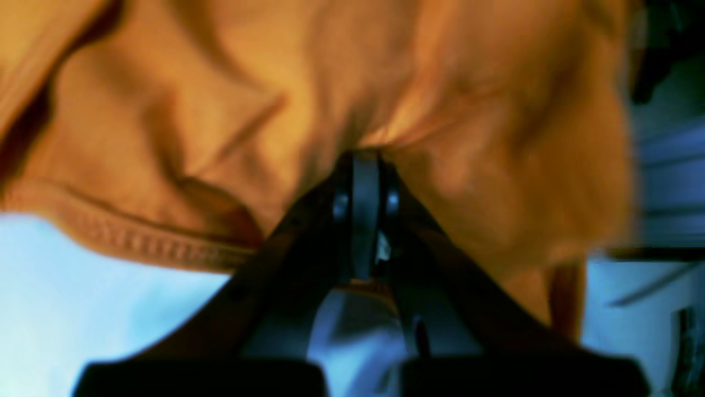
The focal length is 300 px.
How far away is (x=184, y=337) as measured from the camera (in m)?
0.050

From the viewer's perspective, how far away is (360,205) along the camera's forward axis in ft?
0.316

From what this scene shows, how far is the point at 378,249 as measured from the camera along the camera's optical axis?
0.332ft

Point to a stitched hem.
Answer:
(138, 243)

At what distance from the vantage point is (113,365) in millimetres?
39

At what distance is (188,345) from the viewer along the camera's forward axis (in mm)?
49

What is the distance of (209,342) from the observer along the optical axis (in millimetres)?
50

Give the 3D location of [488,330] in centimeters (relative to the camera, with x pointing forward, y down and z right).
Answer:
(5.3, 2.3, 2.3)

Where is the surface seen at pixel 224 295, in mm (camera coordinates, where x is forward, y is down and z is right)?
(60, 19, -27)

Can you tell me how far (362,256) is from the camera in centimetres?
10.1

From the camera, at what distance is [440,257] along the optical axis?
0.236ft
